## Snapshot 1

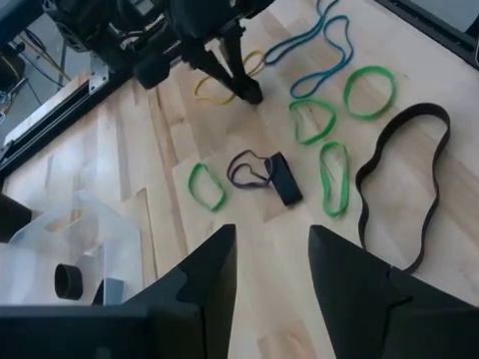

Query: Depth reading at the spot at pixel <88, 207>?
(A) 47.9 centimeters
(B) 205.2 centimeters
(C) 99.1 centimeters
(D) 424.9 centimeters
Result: (A) 47.9 centimeters
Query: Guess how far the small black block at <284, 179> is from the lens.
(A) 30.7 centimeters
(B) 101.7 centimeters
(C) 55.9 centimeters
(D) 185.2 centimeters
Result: (A) 30.7 centimeters
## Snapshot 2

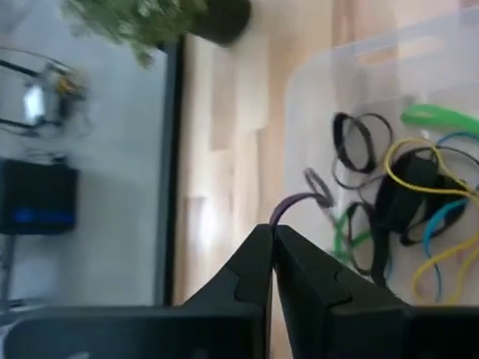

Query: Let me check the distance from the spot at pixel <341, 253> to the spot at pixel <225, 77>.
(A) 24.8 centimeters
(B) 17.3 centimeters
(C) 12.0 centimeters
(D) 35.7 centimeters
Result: (A) 24.8 centimeters
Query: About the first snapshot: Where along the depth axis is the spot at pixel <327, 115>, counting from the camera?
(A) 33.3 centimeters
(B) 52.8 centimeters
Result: (A) 33.3 centimeters
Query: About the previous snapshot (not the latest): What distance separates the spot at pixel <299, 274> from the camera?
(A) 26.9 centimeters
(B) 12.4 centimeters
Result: (A) 26.9 centimeters
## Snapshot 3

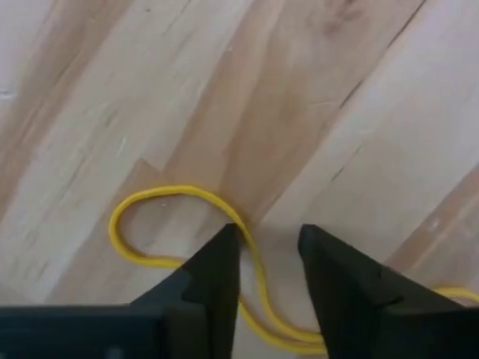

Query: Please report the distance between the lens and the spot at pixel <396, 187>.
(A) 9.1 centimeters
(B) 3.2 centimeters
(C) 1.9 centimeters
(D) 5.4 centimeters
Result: (A) 9.1 centimeters
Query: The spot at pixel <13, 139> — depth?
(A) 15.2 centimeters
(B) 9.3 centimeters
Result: (B) 9.3 centimeters
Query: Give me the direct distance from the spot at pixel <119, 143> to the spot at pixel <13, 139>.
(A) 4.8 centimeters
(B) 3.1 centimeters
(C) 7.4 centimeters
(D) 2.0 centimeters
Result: (B) 3.1 centimeters
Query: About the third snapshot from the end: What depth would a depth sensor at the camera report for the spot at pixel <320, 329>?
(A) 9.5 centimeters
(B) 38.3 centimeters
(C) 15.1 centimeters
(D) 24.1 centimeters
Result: (D) 24.1 centimeters
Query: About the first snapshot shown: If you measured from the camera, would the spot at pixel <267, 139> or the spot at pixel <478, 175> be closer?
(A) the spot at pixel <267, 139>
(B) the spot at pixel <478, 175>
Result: (B) the spot at pixel <478, 175>
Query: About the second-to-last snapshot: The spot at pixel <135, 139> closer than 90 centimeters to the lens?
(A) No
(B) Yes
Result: (A) No
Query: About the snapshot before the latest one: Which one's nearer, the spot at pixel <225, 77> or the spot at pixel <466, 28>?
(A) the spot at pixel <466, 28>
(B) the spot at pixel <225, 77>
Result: (A) the spot at pixel <466, 28>
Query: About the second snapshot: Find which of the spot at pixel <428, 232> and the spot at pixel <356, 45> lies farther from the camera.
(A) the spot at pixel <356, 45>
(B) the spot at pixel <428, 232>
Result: (A) the spot at pixel <356, 45>
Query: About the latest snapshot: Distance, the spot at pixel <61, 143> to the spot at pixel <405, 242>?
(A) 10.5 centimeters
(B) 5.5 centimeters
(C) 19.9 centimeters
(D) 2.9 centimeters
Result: (A) 10.5 centimeters
